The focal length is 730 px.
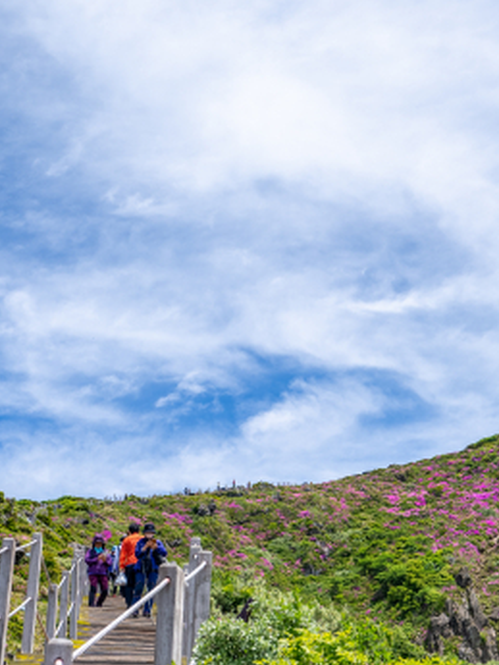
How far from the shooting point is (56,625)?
36.3 ft

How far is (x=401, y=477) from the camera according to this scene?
51603mm

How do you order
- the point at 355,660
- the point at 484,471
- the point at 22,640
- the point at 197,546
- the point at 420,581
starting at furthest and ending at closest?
the point at 484,471 > the point at 420,581 > the point at 22,640 > the point at 197,546 > the point at 355,660

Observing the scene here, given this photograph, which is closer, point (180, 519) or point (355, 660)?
point (355, 660)

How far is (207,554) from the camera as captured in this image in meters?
7.74

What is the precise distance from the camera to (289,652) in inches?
202

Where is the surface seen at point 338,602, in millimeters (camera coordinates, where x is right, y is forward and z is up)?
(4055, 32059, -12536)

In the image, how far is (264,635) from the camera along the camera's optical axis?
5.94 meters

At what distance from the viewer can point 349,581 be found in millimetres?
34325

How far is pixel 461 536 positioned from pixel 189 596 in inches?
1439

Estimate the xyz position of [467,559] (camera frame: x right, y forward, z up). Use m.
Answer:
(11.71, 37.03, -12.29)

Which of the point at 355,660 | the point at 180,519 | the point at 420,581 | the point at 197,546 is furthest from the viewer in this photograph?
the point at 180,519

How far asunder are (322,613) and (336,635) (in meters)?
3.50

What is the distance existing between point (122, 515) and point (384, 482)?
21.2 meters

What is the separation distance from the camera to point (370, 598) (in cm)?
3379

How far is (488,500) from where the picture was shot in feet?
148

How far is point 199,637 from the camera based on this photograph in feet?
20.3

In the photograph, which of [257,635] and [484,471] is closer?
[257,635]

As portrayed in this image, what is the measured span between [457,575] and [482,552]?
520 centimetres

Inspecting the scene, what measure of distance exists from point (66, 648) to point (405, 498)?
1816 inches

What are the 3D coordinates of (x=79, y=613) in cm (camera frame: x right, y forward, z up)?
(-339, 1426, -565)

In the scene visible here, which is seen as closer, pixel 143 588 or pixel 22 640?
pixel 22 640

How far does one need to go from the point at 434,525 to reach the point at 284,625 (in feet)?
125
